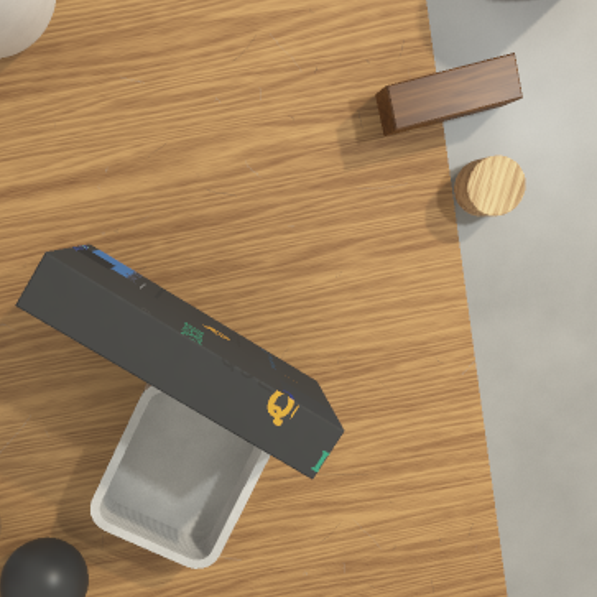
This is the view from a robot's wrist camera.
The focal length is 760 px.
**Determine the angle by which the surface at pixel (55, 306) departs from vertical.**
~90 degrees.

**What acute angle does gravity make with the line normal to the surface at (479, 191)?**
~1 degree.

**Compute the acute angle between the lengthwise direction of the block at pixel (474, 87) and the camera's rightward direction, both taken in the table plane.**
~14 degrees.

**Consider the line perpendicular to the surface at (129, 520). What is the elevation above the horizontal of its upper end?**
~0 degrees.

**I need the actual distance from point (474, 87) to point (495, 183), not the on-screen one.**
~4.3 cm.

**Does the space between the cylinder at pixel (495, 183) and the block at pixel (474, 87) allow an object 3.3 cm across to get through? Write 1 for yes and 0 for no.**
0

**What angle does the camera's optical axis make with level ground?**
~82 degrees.

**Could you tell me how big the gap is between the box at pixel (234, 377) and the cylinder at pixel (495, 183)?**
~11.0 cm.

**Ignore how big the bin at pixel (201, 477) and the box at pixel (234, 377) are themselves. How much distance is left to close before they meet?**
~0.5 cm.

